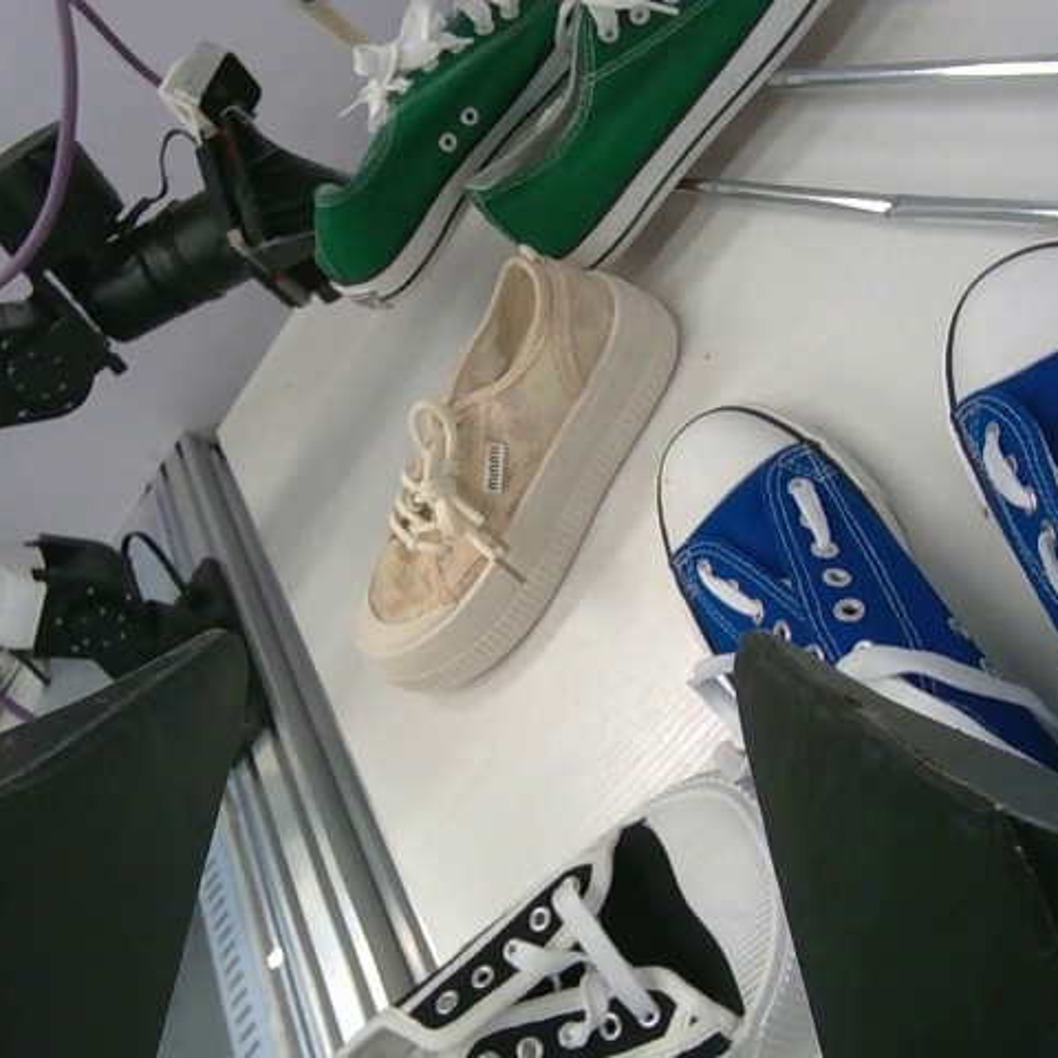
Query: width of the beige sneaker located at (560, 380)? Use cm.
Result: About 10.1cm.
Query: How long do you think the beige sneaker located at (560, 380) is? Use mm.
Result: About 235mm.
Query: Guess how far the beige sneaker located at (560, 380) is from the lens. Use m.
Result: About 0.416m.
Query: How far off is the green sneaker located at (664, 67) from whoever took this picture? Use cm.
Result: About 41.2cm.
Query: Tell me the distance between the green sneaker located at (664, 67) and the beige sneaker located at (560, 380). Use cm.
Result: About 15.9cm.
